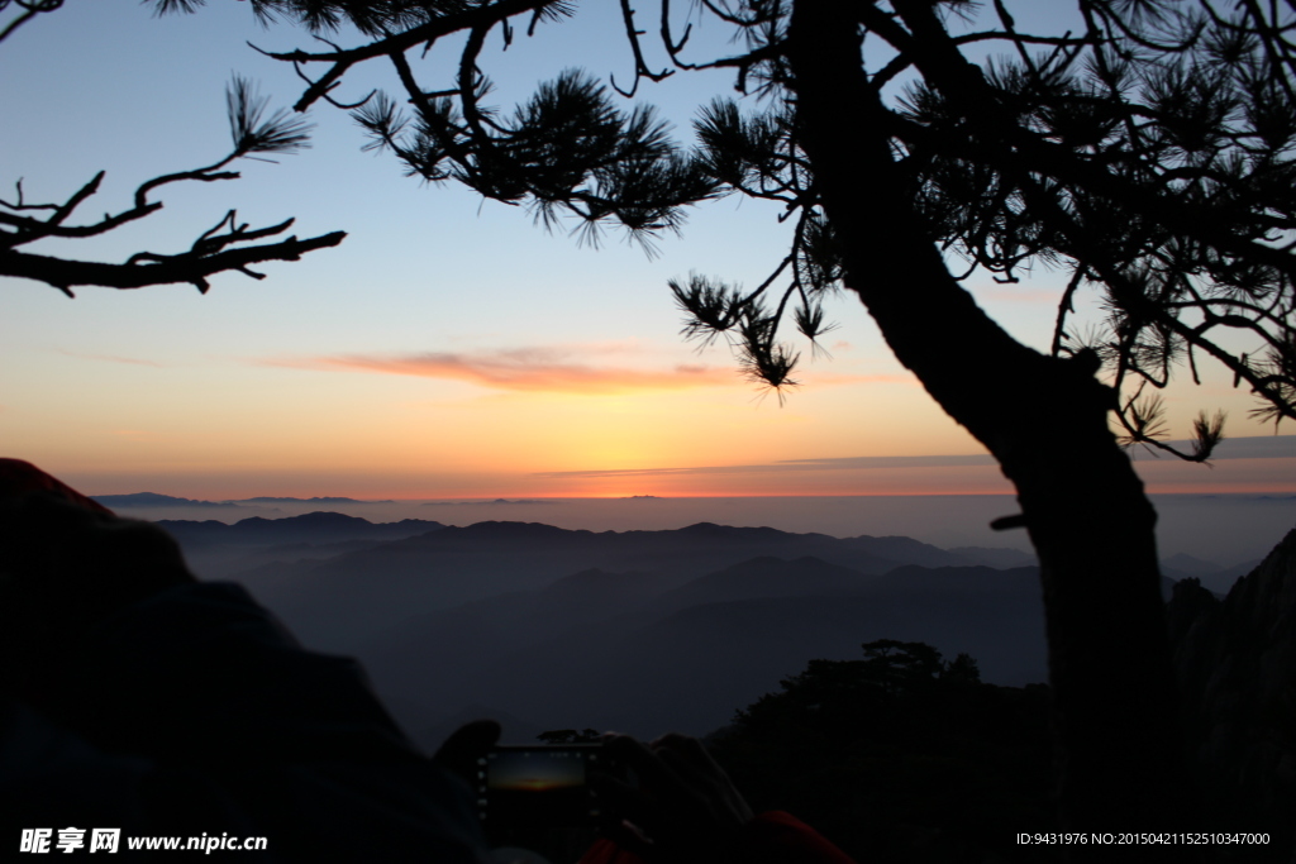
The distance from the camera to the camera is 53 cm.
The depth of the point at column 814, row 65 is 54 cm.
Relative to the camera, the point at column 870, row 224 sits at a depth of 51 cm.
Along the camera's viewing axis, the point at column 1114, row 634 is 43 cm out.
Looking through the camera, the point at column 1076, row 396 is about 45 cm away.
